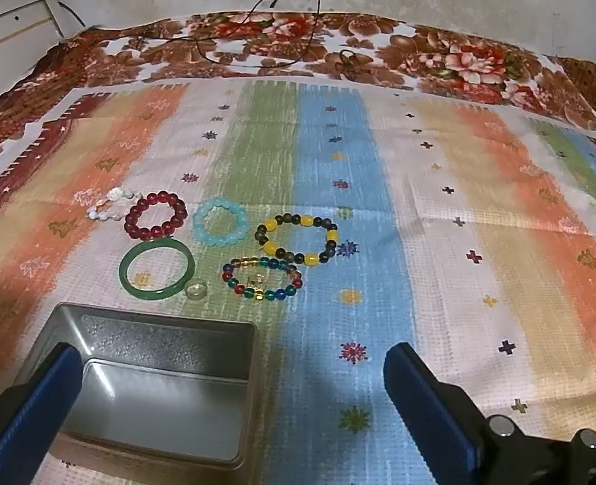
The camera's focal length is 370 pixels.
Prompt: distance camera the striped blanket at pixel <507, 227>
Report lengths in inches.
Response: about 16.1 inches

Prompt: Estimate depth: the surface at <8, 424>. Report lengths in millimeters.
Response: about 57 millimeters

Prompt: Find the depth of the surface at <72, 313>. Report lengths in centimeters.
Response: about 21.9 centimeters

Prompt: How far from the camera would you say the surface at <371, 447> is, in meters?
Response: about 0.222 meters

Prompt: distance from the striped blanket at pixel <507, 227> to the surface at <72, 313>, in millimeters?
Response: about 465 millimeters

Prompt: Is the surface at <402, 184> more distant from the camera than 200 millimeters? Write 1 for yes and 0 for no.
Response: 1

